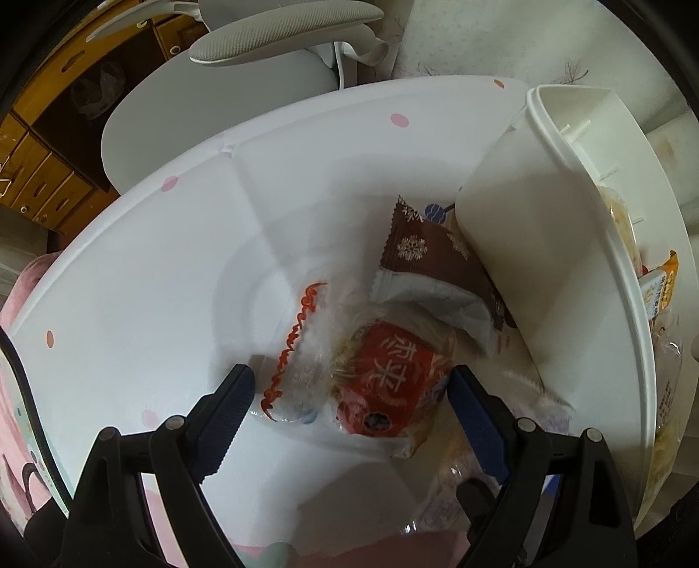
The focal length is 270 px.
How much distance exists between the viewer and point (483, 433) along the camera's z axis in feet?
0.246

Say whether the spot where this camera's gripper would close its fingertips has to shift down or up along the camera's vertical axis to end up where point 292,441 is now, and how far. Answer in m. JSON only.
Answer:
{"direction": "down", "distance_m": 0.035}

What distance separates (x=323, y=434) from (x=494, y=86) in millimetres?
315

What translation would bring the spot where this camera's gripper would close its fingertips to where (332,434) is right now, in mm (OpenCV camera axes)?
(-8, 31, -13)

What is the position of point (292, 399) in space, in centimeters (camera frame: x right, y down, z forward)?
(-2.6, 4.8, 11.7)

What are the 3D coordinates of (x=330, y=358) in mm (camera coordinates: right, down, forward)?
(-8, 28, 119)

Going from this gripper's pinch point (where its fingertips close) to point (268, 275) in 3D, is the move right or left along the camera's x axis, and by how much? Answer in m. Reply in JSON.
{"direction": "left", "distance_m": 0.038}

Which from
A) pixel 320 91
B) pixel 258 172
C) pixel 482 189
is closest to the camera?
pixel 482 189

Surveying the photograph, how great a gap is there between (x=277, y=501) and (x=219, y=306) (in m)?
0.106

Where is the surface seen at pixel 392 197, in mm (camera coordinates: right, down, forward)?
(24, -53, 137)

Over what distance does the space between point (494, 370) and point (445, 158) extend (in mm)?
130

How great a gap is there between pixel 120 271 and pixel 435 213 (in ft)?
0.602

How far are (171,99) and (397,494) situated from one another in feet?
2.166

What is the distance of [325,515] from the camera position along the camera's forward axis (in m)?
0.110

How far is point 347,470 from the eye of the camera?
0.115 meters

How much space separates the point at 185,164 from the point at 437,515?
260 millimetres

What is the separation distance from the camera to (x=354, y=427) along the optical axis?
10.0 cm

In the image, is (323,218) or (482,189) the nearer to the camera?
(482,189)

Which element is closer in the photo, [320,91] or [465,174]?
[465,174]

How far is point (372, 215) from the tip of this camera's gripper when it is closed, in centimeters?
7.7

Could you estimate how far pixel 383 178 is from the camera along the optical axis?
0.452ft

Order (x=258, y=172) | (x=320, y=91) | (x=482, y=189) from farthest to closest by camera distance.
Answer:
(x=320, y=91) → (x=258, y=172) → (x=482, y=189)

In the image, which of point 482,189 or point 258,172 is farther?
point 258,172

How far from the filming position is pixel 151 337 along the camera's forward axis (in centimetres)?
11.2

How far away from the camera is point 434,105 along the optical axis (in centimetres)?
15.3

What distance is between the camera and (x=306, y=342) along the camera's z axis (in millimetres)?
122

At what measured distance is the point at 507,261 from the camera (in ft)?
0.371
